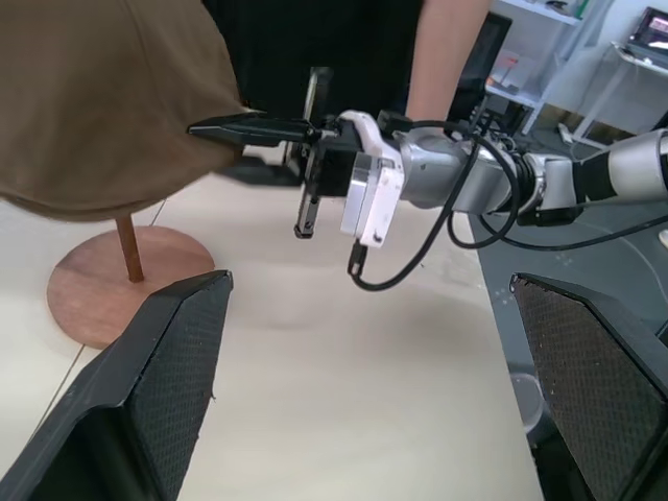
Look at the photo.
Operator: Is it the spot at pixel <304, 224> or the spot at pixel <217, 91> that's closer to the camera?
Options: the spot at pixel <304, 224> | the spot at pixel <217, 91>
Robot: the spot at pixel <217, 91>
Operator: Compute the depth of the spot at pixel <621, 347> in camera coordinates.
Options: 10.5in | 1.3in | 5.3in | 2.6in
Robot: 2.6in
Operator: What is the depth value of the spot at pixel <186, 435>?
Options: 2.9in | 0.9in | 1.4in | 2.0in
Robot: 2.9in
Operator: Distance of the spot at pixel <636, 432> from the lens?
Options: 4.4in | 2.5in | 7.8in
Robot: 2.5in
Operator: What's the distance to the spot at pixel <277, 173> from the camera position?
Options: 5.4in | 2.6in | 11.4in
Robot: 11.4in
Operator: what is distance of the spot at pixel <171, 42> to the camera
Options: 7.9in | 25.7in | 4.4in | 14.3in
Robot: 7.9in
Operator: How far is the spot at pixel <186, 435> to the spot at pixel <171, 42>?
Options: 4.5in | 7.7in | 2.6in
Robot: 7.7in
